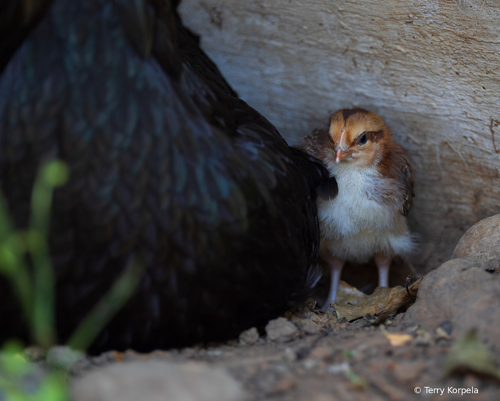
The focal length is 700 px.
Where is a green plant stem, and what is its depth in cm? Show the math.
Pixel: (42, 251)
Edge pixels: (42, 346), (47, 161)
Span in pixels = √((47 − 42)² + (346 − 161)²) = 185 px
True span ≈ 7.7 cm
Depth = focal length × true span ÷ span in pixels = 700 × 7.7 ÷ 185 = 29.1 cm
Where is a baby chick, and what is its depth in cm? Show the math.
Pixel: (362, 196)
Edge pixels: (361, 108), (380, 286)
Span in pixels = √((380 − 361)² + (286 − 108)²) = 179 px
True span ≈ 11.2 cm
Depth = focal length × true span ÷ span in pixels = 700 × 11.2 ÷ 179 = 43.8 cm
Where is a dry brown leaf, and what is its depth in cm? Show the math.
Pixel: (372, 302)
Edge pixels: (333, 305), (415, 294)
Span in pixels = √((415 − 333)² + (305 − 294)²) = 83 px
True span ≈ 5.0 cm
Depth = focal length × true span ÷ span in pixels = 700 × 5.0 ÷ 83 = 42.2 cm
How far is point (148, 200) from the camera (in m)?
0.299
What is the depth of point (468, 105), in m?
0.413
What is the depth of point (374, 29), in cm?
41.9
